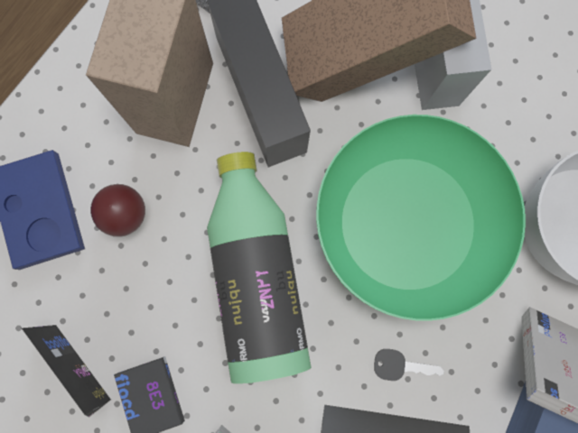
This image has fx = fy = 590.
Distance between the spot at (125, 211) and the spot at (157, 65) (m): 0.127 meters
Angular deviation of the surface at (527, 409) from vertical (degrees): 0°
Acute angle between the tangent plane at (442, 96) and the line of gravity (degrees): 0°
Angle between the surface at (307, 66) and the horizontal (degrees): 44°
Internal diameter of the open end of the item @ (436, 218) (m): 0.150 meters
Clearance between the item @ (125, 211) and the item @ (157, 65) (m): 0.046 meters
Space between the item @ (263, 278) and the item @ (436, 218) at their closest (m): 0.023 meters
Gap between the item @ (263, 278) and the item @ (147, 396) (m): 0.048 meters
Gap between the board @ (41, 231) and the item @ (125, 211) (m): 0.018 meters
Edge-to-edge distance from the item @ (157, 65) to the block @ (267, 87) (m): 0.010 meters
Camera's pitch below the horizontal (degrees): 82°
